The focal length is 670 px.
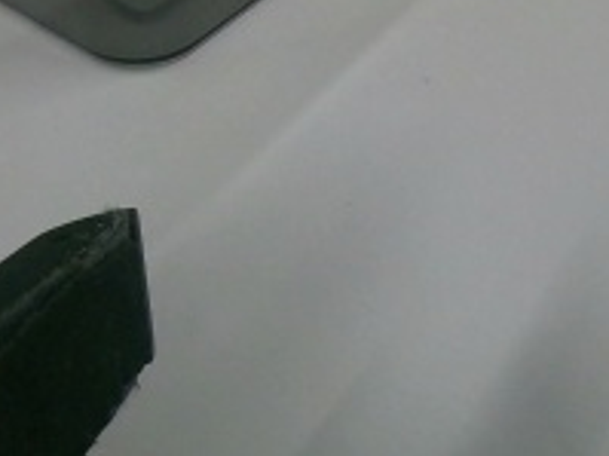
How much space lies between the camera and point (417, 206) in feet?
0.575

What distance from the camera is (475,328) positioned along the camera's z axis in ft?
0.510

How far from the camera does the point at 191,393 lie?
151 millimetres

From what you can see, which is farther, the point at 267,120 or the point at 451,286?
the point at 267,120

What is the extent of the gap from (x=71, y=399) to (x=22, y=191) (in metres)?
0.117

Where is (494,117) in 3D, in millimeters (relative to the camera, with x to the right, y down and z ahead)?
(57, -33, 192)

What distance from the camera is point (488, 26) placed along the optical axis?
214 mm

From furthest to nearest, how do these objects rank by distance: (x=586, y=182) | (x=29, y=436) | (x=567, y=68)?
(x=567, y=68) > (x=586, y=182) > (x=29, y=436)

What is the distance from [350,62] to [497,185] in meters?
0.061

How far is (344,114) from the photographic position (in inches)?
7.60

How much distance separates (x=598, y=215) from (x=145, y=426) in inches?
4.85

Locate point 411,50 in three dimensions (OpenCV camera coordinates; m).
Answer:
(0.034, -0.057, 0.207)

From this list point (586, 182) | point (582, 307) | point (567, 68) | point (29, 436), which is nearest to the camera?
point (29, 436)

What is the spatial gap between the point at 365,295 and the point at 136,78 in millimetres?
96

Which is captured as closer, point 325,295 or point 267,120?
point 325,295

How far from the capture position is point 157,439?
0.146m

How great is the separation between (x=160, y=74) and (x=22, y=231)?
0.195 feet

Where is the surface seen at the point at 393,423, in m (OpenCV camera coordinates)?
(0.020, 0.042, 0.145)

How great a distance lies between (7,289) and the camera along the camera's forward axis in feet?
0.240

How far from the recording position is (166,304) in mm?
162

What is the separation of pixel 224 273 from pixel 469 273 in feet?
0.197

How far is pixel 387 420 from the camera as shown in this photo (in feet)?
0.476

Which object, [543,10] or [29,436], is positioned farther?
[543,10]
